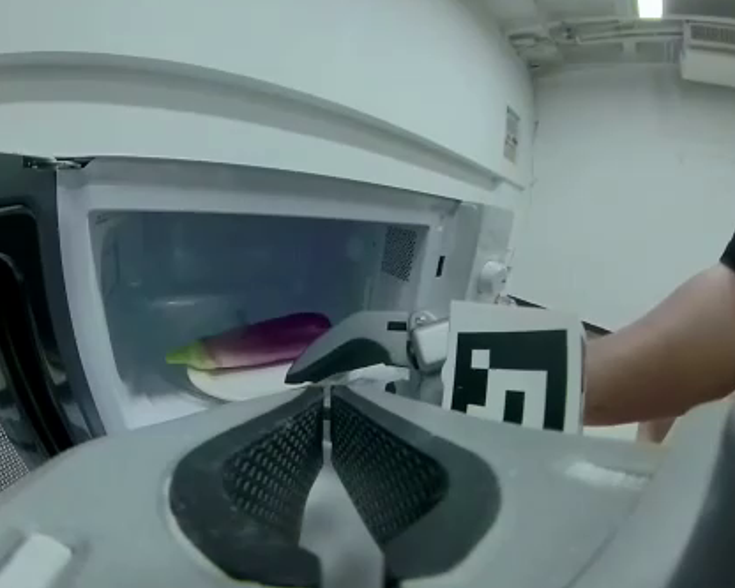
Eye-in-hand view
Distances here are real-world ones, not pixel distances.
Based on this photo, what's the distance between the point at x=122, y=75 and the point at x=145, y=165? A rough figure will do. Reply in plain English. Around 120cm, point to point.
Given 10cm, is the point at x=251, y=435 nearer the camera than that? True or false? true
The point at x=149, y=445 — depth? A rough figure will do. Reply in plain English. 5cm from the camera.
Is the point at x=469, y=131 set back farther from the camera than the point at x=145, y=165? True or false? true
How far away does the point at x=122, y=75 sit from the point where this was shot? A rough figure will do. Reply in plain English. It's roughly 56cm from the lens.
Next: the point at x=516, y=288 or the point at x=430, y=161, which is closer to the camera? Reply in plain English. Pretty sure it's the point at x=430, y=161.
